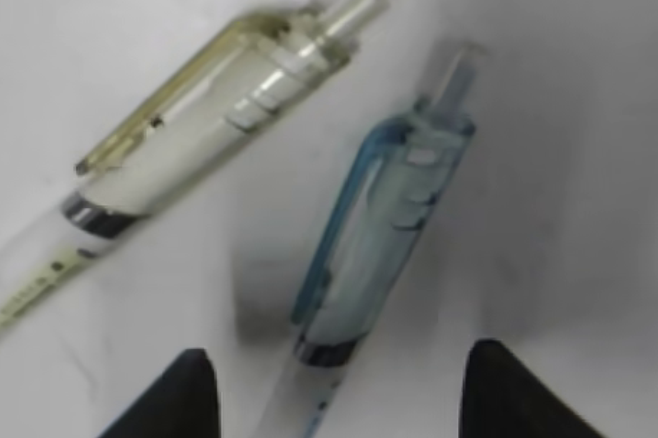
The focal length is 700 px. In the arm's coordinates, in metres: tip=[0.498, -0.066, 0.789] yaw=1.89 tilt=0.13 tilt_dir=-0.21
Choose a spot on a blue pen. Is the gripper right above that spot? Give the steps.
Blue pen: pixel (361, 279)
Going straight down, the gripper lands at: (344, 366)
Offset right in the image ≈ 0.002 m
Offset up in the image ≈ 0.017 m
Image right, in the arm's axes = (cos(yaw), sin(yaw)) = (cos(1.89), sin(1.89)) = (-0.314, 0.949)
Image up, in the arm's axes = (-sin(yaw), cos(yaw)) = (-0.949, -0.314)
Move = offset right · image right + offset up · image up = 0.002 · (-0.314, 0.949) + 0.017 · (-0.949, -0.314) = (-0.017, -0.003) m
Goal = tip + move = (0.498, -0.066) + (-0.017, -0.003) = (0.481, -0.069) m
Length of the move = √((-0.017)² + (-0.003)²) = 0.017 m
Lined up (within 0.02 m)? 0.017 < 0.02, so yes
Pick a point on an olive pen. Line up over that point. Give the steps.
Olive pen: pixel (161, 148)
Going straight down, the gripper lands at: (344, 366)
Offset right in the image ≈ -0.030 m
Offset up in the image ≈ 0.040 m
Image right, in the arm's axes = (cos(yaw), sin(yaw)) = (cos(1.89), sin(1.89)) = (-0.314, 0.949)
Image up, in the arm's axes = (-sin(yaw), cos(yaw)) = (-0.949, -0.314)
Move = offset right · image right + offset up · image up = -0.030 · (-0.314, 0.949) + 0.040 · (-0.949, -0.314) = (-0.029, -0.041) m
Goal = tip + move = (0.498, -0.066) + (-0.029, -0.041) = (0.469, -0.107) m
Length of the move = √((-0.029)² + (-0.041)²) = 0.050 m
Lined up before moving (within 0.02 m)? 0.050 ≥ 0.02, so no
